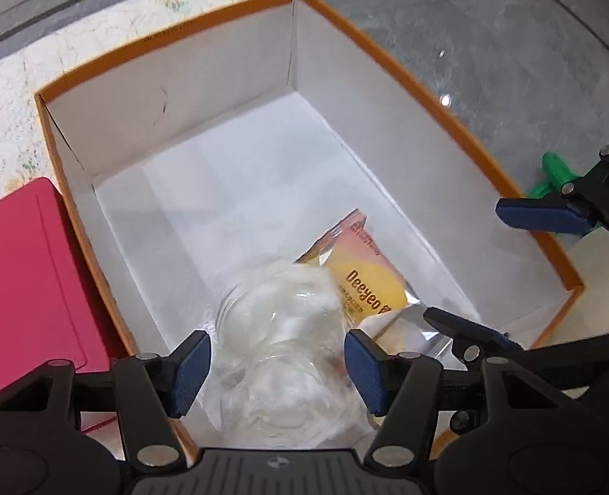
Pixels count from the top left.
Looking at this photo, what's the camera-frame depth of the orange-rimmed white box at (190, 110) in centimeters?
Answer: 29.5
